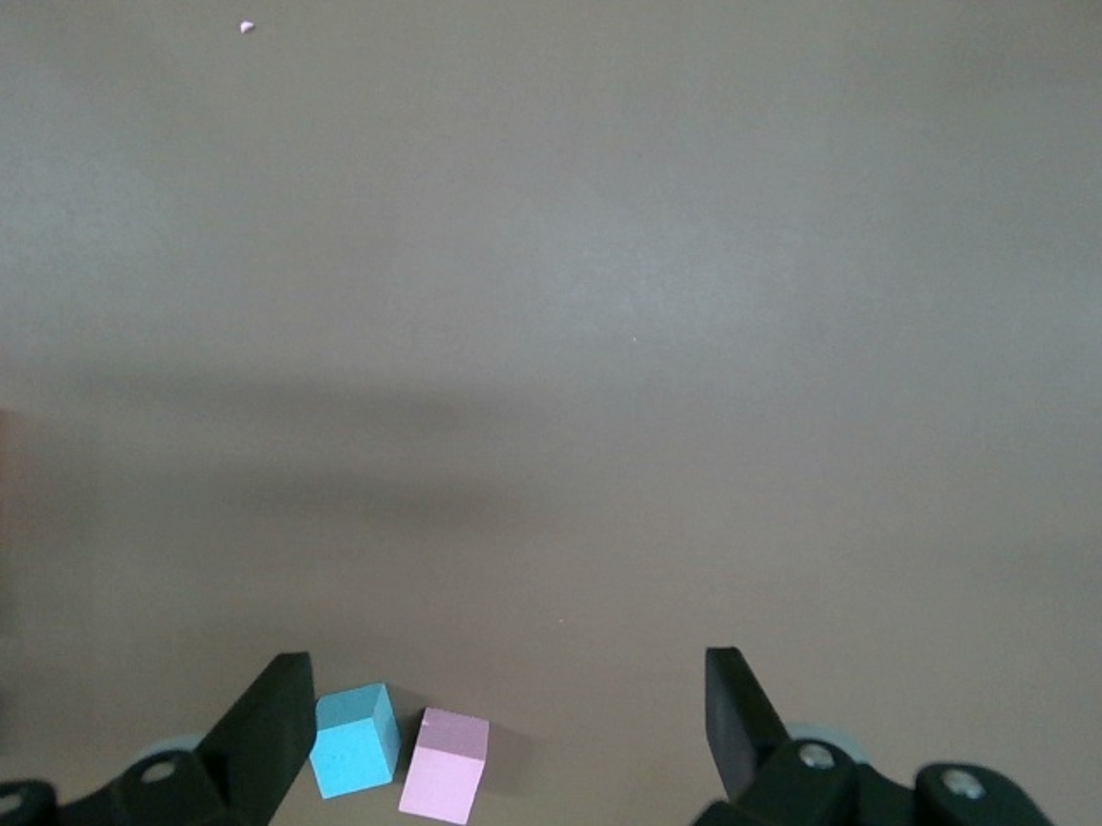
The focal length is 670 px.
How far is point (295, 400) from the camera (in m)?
0.558
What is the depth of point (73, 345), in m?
0.543
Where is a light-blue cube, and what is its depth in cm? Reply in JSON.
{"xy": [353, 758], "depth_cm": 54.8}
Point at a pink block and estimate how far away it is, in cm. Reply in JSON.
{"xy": [450, 756], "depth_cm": 55.2}
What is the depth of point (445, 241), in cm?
54.6
